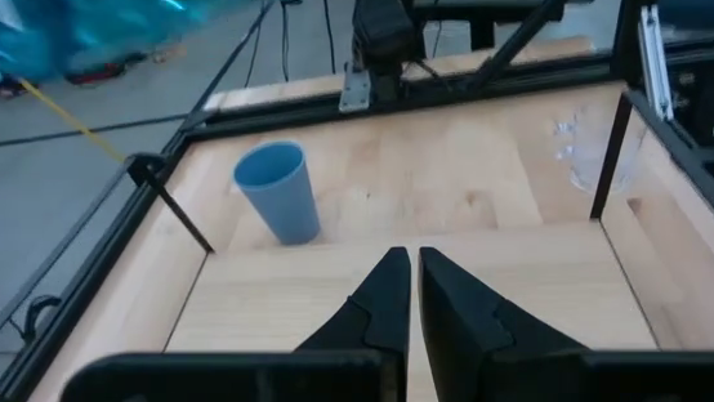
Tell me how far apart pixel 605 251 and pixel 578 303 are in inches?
2.40

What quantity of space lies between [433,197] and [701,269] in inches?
10.86

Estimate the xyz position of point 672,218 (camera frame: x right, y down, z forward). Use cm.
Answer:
(32.7, 1.8, 41.5)

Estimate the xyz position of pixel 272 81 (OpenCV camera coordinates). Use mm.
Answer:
(-600, -852, 2999)

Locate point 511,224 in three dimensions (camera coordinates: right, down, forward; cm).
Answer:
(17.1, 2.6, 45.6)

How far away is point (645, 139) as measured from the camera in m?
0.508

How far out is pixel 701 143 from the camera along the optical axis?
0.662 m

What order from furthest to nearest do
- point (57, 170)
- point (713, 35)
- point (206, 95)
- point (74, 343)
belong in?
point (206, 95)
point (57, 170)
point (713, 35)
point (74, 343)

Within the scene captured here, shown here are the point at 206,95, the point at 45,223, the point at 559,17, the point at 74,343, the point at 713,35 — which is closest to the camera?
the point at 74,343

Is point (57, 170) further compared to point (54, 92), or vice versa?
point (54, 92)

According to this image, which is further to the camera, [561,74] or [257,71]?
[257,71]

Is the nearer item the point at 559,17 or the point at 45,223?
the point at 559,17

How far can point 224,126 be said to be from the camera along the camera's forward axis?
29.20 inches

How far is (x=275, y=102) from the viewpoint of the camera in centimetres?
75.4

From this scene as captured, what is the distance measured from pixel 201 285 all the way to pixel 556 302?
33.5cm

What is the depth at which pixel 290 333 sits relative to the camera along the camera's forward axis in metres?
0.367

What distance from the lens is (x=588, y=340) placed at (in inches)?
11.86

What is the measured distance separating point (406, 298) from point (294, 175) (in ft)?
1.217

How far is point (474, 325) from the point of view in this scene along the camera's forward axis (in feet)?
0.213

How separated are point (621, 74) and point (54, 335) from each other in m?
0.819

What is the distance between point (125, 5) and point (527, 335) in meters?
0.170

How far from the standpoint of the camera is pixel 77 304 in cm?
50.2

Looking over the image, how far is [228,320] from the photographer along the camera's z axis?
39.3 cm
